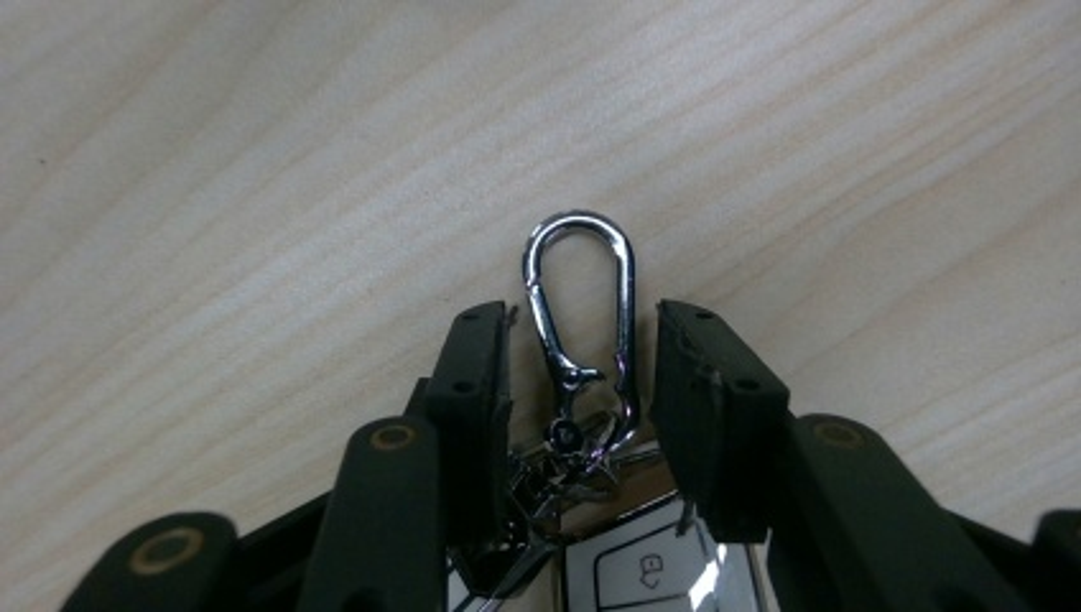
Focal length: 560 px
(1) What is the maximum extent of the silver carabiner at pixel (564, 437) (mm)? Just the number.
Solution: 47
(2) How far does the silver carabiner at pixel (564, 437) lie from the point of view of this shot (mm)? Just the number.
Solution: 92
